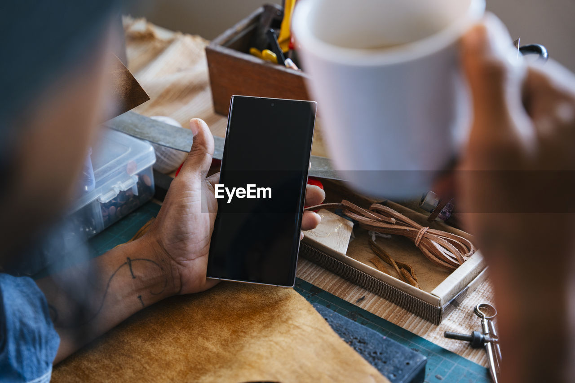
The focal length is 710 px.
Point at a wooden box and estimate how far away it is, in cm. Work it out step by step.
Position in the image: (403, 250)
Opposite edges: (305, 231), (467, 293)
Size in the image = sqrt((467 - 305)**2 + (293 - 231)**2) = 173 px
True size ~ 16.2 cm
Depth = focal length * true size / size in the image = 710 * 16.2 / 173 = 66.5 cm
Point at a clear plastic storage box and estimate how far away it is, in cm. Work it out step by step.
Position in the image: (115, 182)
Opposite edges: (84, 237), (139, 140)
Size in the image = sqrt((139 - 84)**2 + (237 - 140)**2) = 112 px
True size ~ 11.6 cm
Depth = focal length * true size / size in the image = 710 * 11.6 / 112 = 73.5 cm
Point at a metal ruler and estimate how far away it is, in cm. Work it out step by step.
Position in the image: (187, 139)
Opposite edges: (104, 123), (338, 175)
Size in the image = sqrt((338 - 104)**2 + (175 - 123)**2) = 240 px
True size ~ 26.5 cm
Depth = focal length * true size / size in the image = 710 * 26.5 / 240 = 78.4 cm
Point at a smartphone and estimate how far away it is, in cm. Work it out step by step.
Position in the image: (261, 190)
Opposite edges: (249, 282), (275, 99)
Size in the image = sqrt((275 - 249)**2 + (282 - 99)**2) = 185 px
True size ~ 16.7 cm
Depth = focal length * true size / size in the image = 710 * 16.7 / 185 = 64.1 cm
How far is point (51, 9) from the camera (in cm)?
32.9
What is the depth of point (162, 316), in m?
0.639
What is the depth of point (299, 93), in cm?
83.4
